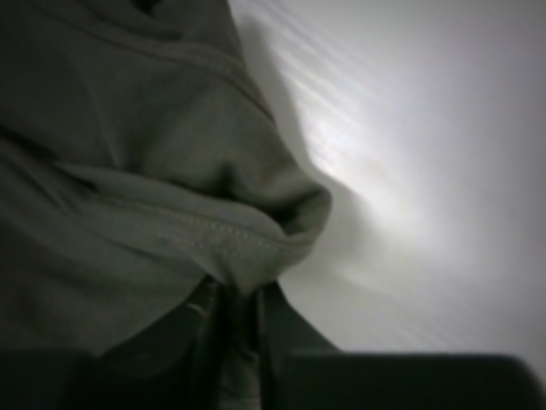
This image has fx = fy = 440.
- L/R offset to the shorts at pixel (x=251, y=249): Right 0.3 centimetres.
